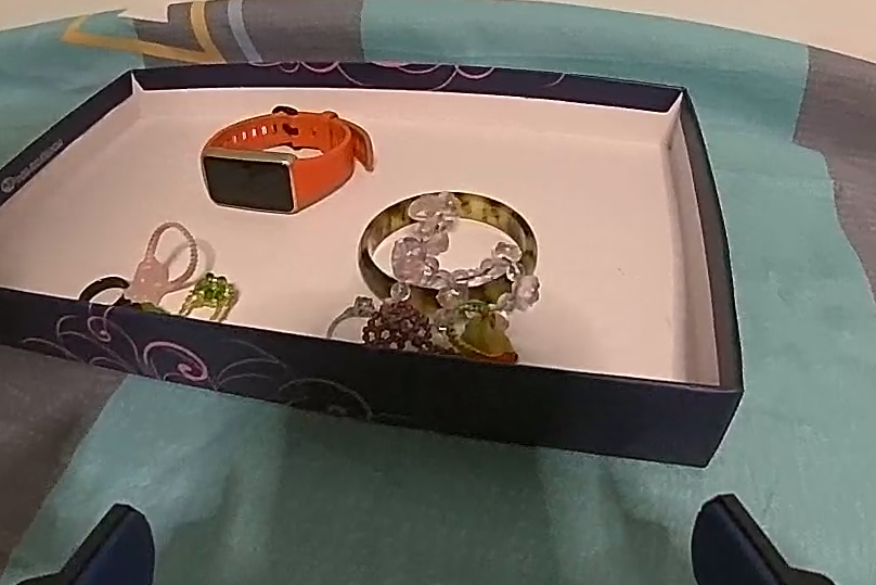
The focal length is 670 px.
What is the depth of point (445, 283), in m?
0.209
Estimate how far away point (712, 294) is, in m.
0.191
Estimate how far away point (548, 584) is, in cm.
14.7
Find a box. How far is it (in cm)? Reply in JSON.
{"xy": [629, 344], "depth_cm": 20.3}
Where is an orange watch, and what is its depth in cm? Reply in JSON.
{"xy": [243, 173], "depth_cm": 25.5}
